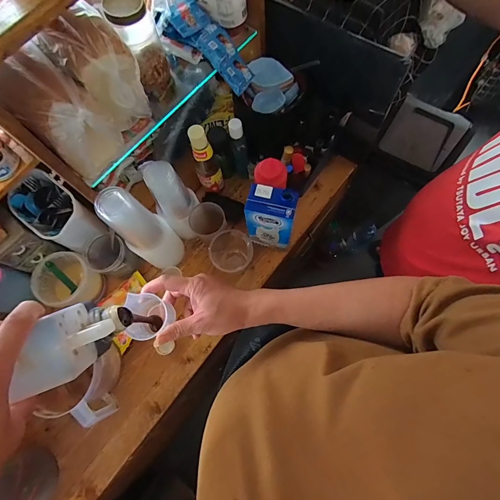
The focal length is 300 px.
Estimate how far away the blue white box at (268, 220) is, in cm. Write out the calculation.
Opposite edges: (276, 188), (265, 244)
True size across the view ~ 12.4 cm
Size in pixels = sqrt((276 - 265)**2 + (244 - 188)**2) = 57 px
Depth = focal length * true size / size in pixels = 300 * 12.4 / 57 = 65.3 cm
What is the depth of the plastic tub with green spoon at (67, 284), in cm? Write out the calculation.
Opposite edges: (30, 280), (104, 280)
True size across the view ~ 16.7 cm
Size in pixels = 104 - 30 = 74 px
Depth = focal length * true size / size in pixels = 300 * 16.7 / 74 = 67.7 cm
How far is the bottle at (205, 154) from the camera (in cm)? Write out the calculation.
Opposite edges: (194, 124), (215, 192)
True size across the view ~ 15.9 cm
Size in pixels = sqrt((215 - 194)**2 + (192 - 124)**2) = 71 px
Depth = focal length * true size / size in pixels = 300 * 15.9 / 71 = 67.2 cm
